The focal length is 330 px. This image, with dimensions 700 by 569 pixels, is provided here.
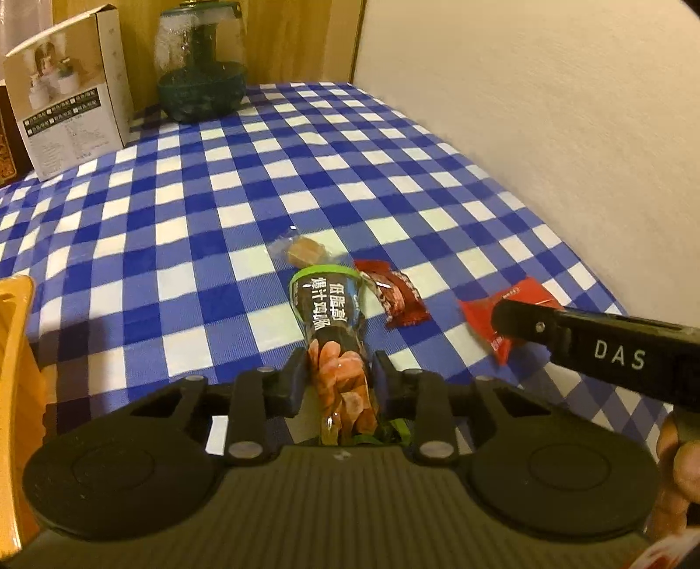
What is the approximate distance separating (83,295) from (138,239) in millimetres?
64

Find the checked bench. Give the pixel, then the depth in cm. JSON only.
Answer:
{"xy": [175, 211], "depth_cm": 24.4}

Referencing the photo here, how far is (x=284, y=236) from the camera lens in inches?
9.36

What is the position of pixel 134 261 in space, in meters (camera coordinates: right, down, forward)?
(-0.151, -0.011, 0.204)

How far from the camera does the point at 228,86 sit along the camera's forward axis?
0.344 m

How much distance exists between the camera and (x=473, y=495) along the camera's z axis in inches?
1.80

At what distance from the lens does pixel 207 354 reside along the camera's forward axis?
0.554ft

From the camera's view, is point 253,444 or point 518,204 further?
point 518,204

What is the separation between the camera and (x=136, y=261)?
0.206 meters

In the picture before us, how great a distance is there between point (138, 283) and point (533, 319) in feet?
0.778

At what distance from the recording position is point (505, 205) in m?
0.304

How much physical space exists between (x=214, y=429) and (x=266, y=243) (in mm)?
136

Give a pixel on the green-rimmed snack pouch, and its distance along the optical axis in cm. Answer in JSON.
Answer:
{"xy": [334, 333], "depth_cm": 15.5}

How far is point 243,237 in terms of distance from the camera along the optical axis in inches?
9.16

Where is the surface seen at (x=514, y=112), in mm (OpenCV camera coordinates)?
(190, -180, 289)

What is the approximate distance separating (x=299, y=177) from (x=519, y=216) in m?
0.223

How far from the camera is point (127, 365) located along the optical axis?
0.154 meters

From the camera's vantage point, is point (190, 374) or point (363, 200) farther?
point (363, 200)
